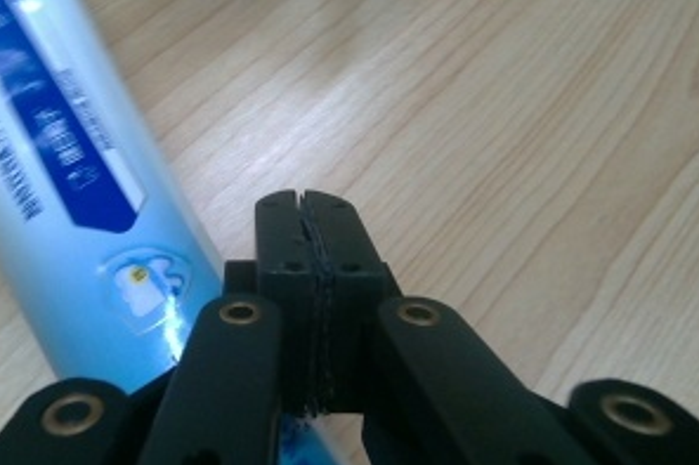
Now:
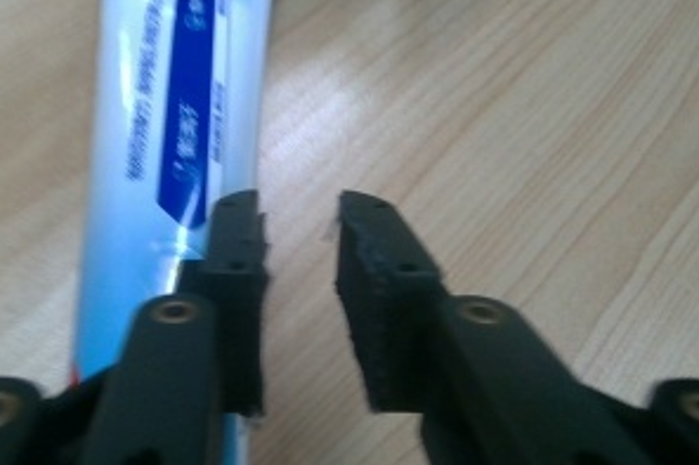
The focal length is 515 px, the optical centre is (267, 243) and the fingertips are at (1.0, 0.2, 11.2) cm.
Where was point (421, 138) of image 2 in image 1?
[344, 147]
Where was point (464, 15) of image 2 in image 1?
[397, 4]
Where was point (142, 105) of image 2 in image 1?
out of view
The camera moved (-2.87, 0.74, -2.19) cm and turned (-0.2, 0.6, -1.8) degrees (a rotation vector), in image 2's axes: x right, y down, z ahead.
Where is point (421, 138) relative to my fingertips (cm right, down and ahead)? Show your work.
Same point in image 1: (344, 147)
Lens distortion: small
Without the rotation = (344, 147) rotated by (0.2, -0.6, 1.8) degrees = (342, 148)
Shift in x = 342 − 421 = -79 px
Pixels from centre = 342 − 267 = 75 px
Depth = (focal length × move right − pixels from centre × move ahead) ÷ shift = (515 × (-2.87) − 75 × (-2.19)) ÷ (-79) = (-1478.05 − (-164.25)) ÷ (-79) = -1313.8 ÷ (-79) = 16.6 cm
Right of the camera = (x − centre x) × depth ÷ focal length = (421 − 267) × 16.6 ÷ 515 = 5.0 cm
Down from the camera = (y − centre y) × depth ÷ focal length = (138 − 243) × 16.6 ÷ 515 = -3.4 cm
From the fingertips = (right, down, depth) − fingertips = (5.0, -3.4, 16.6) − (1.0, 0.2, 11.2) = (4.0, -3.6, 5.4) cm
If I closed now, would that point be between the fingertips? no
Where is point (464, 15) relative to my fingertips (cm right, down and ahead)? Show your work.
Same point in image 1: (397, 4)
Lens distortion: small
Without the rotation = (397, 4) rotated by (0.2, -0.6, 1.8) degrees = (399, 7)
Shift in x = 399 − 464 = -65 px
Pixels from centre = 399 − 267 = 132 px
Depth = (focal length × move right − pixels from centre × move ahead) ÷ shift = (515 × (-2.87) − 132 × (-2.19)) ÷ (-65) = (-1478.05 − (-289.08)) ÷ (-65) = -1188.97 ÷ (-65) = 18.3 cm
Right of the camera = (x − centre x) × depth ÷ focal length = (464 − 267) × 18.3 ÷ 515 = 7.0 cm
Down from the camera = (y − centre y) × depth ÷ focal length = (15 − 243) × 18.3 ÷ 515 = -8.1 cm
From the fingertips = (right, down, depth) − fingertips = (7.0, -8.1, 18.3) − (1.0, 0.2, 11.2) = (6.0, -8.3, 7.1) cm
If I closed now, would that point be between the fingertips? no
